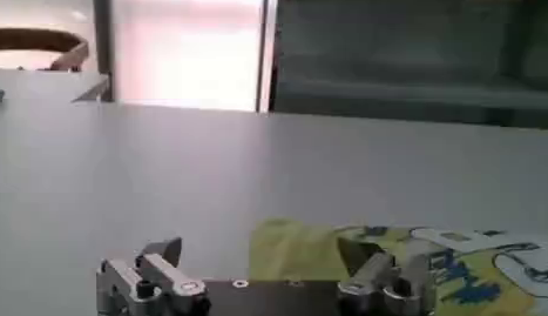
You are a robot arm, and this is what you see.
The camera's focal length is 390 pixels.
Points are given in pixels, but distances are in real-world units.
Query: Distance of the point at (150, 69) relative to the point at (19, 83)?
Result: 1082 mm
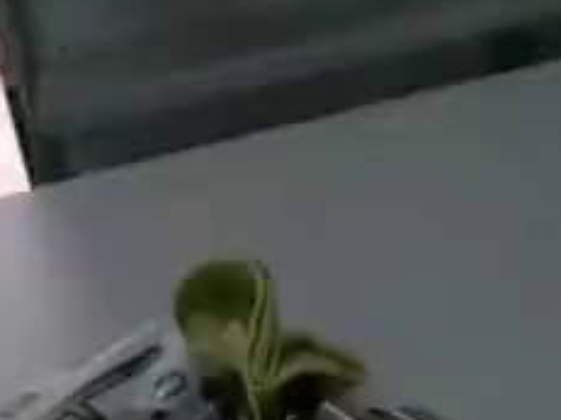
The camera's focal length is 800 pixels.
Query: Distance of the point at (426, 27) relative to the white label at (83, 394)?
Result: 999 mm
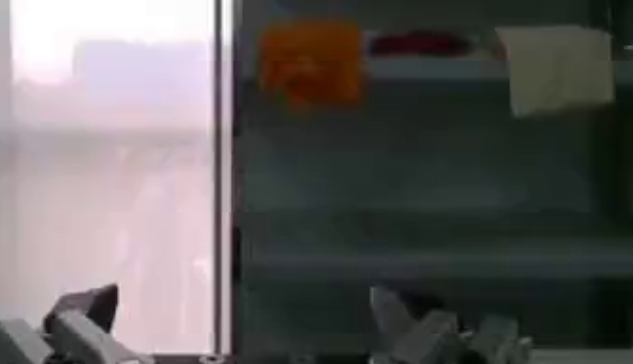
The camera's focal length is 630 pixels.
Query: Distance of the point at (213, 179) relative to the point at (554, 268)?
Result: 837 mm
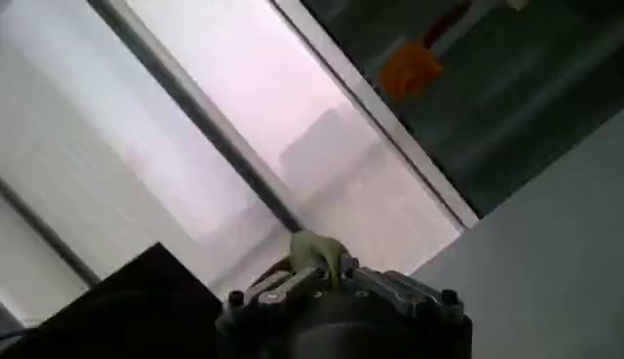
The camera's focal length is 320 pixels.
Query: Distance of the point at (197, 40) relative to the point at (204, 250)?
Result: 1168 mm
